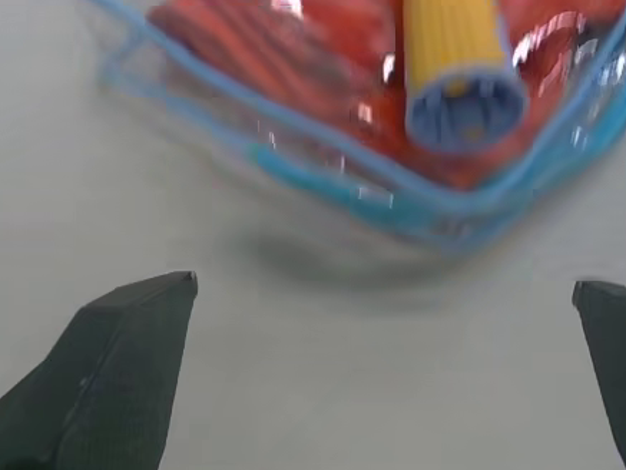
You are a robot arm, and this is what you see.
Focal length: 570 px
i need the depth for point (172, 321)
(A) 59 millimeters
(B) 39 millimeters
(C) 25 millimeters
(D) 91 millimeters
D

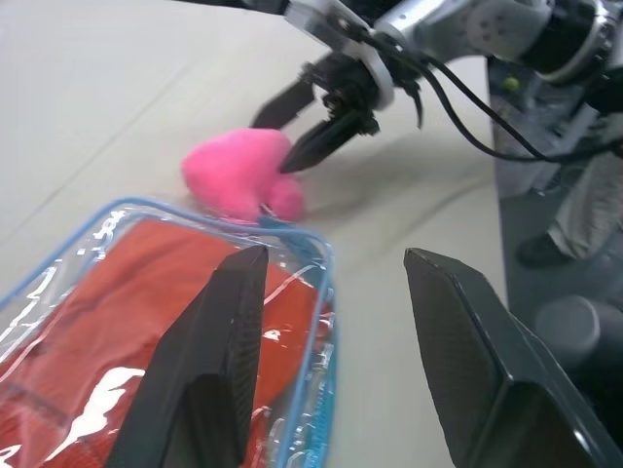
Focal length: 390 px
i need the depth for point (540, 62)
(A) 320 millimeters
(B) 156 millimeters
A

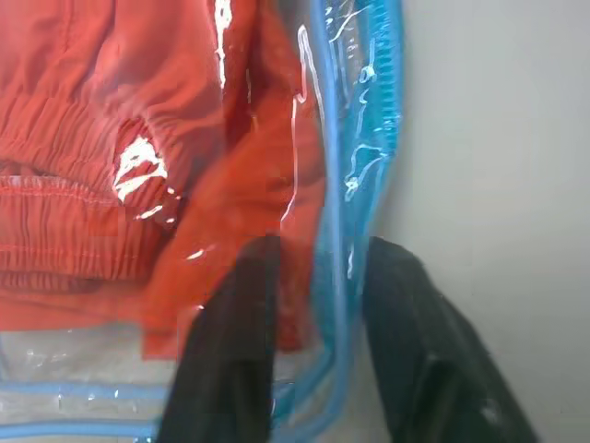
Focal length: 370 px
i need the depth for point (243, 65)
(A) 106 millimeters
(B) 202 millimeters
A

